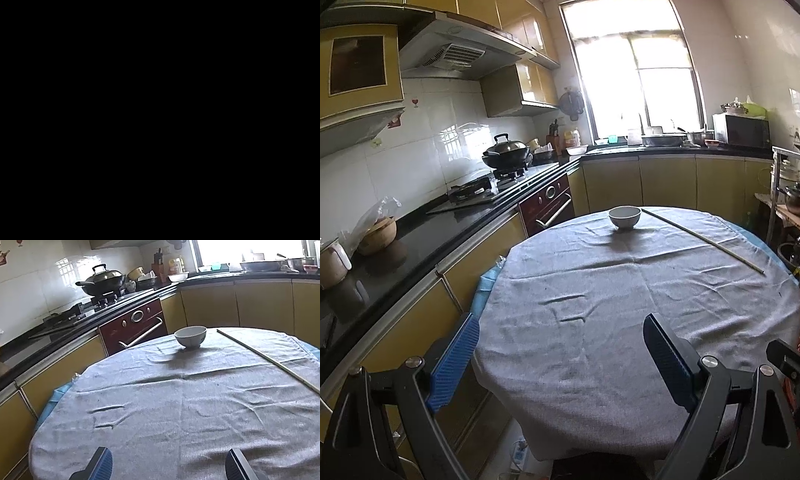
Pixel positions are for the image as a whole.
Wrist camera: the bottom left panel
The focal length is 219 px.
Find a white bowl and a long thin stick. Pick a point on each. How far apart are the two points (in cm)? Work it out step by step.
White bowl: at (191, 337), depth ~ 70.4 cm
Long thin stick: at (300, 379), depth ~ 45.2 cm
Offset in the image plane ~ 28.2 cm
Depth offset = 70.4 - 45.2 = 25.2 cm
Total distance = sqrt(offset in the image plane**2 + depth offset**2) = sqrt(28.2**2 + 25.2**2) = 37.8 cm
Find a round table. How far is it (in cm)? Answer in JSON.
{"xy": [199, 426], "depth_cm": 41.0}
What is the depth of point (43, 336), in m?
0.859
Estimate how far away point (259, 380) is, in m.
0.494
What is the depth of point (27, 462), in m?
0.582
